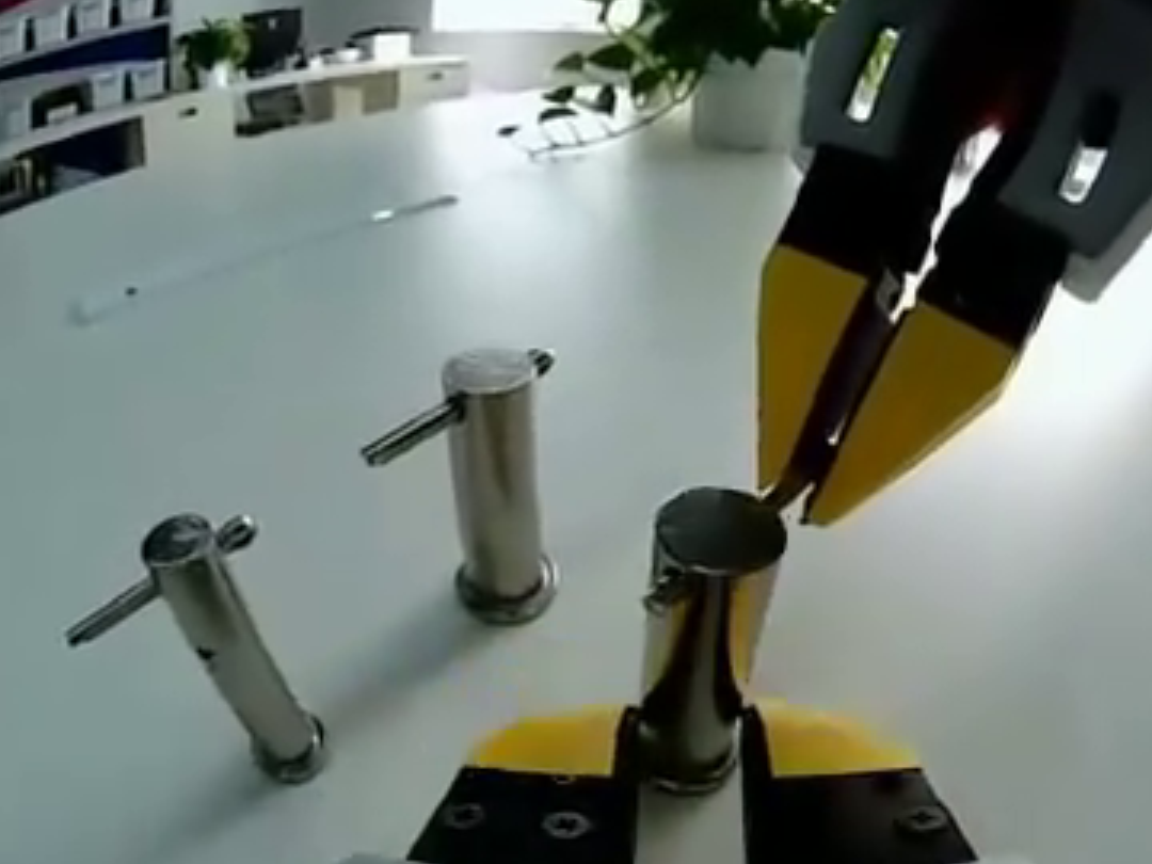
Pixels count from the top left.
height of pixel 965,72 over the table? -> 5.3 inches
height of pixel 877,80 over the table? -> 5.0 inches
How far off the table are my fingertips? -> 0.9 inches
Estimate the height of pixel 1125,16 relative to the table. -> 6.1 inches
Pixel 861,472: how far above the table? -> 2.5 inches
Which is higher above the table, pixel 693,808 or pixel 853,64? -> Pixel 853,64
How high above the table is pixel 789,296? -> 3.4 inches
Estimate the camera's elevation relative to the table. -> 5.2 inches
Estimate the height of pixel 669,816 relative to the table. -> 0.0 inches
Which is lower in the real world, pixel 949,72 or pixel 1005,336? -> Pixel 1005,336
